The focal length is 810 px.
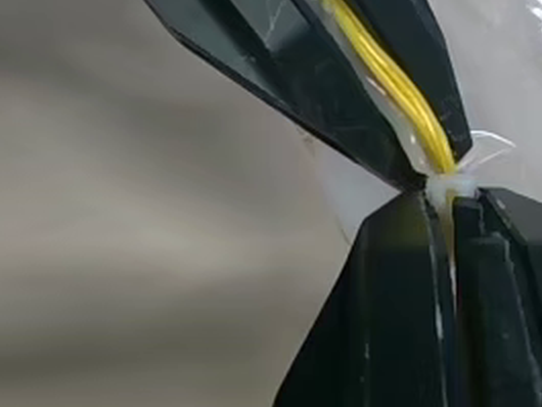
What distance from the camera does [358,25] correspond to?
0.363 ft

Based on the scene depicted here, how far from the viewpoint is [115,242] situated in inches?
6.55

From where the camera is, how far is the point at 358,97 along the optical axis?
11.0 cm

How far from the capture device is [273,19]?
10.9 cm

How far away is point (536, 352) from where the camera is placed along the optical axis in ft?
0.213

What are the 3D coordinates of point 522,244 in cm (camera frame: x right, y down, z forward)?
(2.4, 0.4, 7.4)

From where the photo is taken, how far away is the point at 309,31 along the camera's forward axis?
4.29 inches

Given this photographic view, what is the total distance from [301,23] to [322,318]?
0.051 meters

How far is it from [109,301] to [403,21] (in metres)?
0.083

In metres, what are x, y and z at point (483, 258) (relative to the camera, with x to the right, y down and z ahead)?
(0.020, 0.005, 0.073)

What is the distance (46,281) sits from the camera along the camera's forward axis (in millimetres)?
156

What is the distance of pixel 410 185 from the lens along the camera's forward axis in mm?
112

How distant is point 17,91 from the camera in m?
0.170

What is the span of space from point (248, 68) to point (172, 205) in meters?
0.070

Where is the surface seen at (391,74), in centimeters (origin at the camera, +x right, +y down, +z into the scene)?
(1.7, -1.8, 10.9)

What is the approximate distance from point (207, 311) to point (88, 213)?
0.031 m
